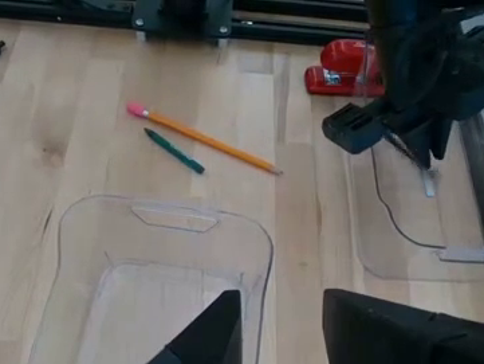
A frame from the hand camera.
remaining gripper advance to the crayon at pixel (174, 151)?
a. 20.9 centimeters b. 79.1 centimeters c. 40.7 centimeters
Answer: c. 40.7 centimeters
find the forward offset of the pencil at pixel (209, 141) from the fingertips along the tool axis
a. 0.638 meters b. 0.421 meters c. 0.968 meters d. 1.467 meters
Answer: b. 0.421 meters
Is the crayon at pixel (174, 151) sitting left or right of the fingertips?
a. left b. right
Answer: a. left
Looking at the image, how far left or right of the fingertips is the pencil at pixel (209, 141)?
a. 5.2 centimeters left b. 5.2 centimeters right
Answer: a. 5.2 centimeters left
